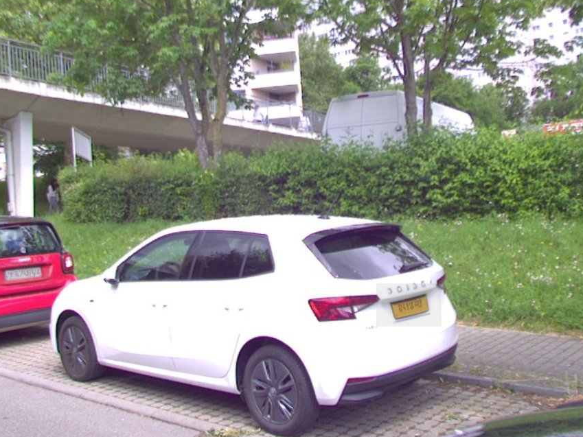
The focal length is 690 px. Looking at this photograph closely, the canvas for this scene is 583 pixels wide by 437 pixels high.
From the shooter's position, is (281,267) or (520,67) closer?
(281,267)

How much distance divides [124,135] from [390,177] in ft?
63.4

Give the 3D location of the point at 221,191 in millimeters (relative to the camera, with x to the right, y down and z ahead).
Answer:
(-1467, -557, 14293)

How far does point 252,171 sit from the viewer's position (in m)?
13.9

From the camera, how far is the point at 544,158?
10646mm

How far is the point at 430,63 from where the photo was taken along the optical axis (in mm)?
12370

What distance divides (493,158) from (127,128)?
1789 centimetres

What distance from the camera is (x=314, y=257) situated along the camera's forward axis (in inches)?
184

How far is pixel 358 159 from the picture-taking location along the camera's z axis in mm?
12600

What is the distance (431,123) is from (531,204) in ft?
8.68

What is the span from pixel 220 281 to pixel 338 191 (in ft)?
25.6

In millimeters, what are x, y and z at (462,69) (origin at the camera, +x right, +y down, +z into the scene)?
(3097, -2630, 12522)

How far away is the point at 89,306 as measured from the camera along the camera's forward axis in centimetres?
613

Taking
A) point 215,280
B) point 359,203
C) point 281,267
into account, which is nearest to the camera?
point 281,267

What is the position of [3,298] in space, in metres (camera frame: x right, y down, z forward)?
(-3.40, 0.91, 7.99)

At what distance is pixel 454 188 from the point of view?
1156 cm

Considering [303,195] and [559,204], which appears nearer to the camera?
[559,204]

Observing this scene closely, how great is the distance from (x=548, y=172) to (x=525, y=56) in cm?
336

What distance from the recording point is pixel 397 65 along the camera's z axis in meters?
12.9

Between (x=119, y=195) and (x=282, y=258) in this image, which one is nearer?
(x=282, y=258)

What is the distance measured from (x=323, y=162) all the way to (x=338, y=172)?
1.33 feet

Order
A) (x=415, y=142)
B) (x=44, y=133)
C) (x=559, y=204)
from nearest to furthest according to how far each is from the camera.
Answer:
(x=559, y=204) < (x=415, y=142) < (x=44, y=133)

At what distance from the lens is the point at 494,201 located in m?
11.3
